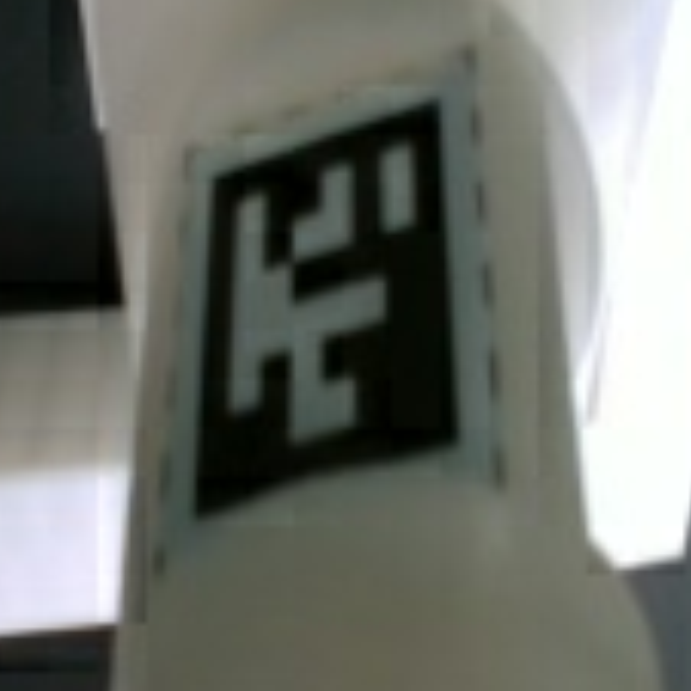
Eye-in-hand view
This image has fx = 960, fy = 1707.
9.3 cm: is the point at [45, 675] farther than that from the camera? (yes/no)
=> Yes
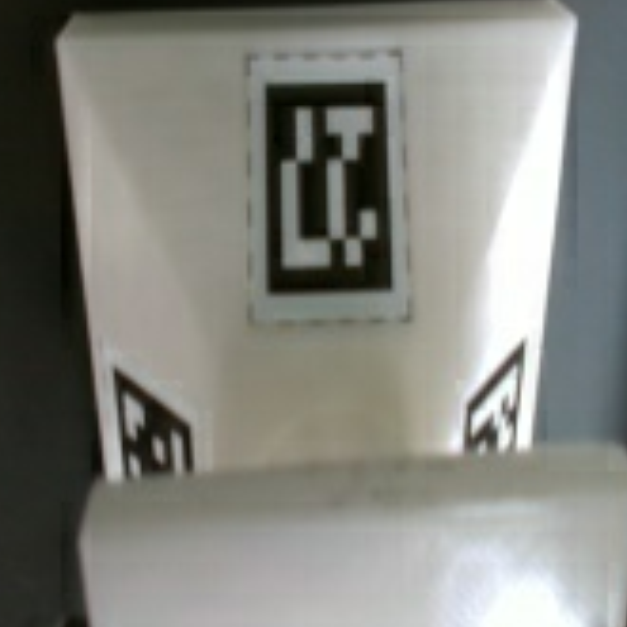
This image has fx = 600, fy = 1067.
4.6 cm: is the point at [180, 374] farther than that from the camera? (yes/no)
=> Yes
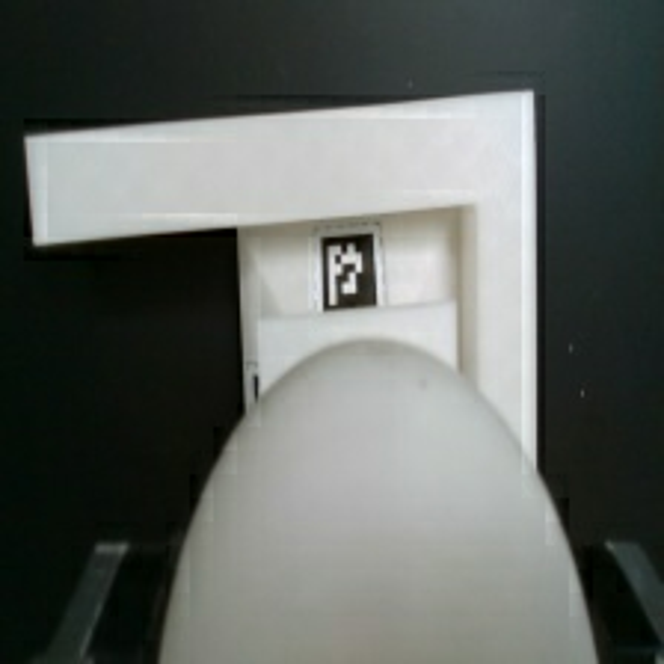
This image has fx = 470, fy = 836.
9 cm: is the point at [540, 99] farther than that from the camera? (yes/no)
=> Yes
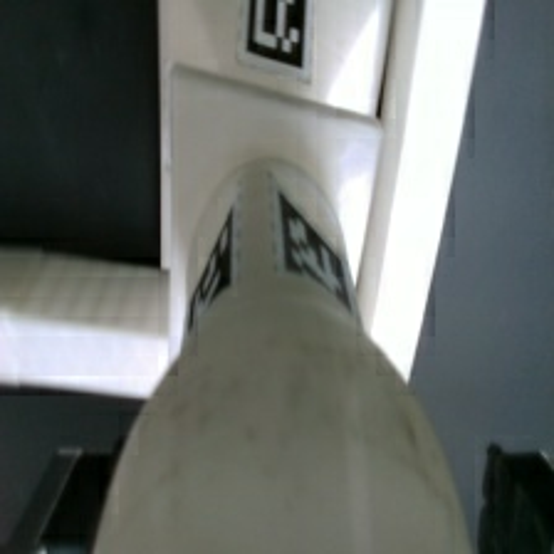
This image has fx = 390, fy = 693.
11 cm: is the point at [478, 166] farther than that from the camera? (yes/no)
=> Yes
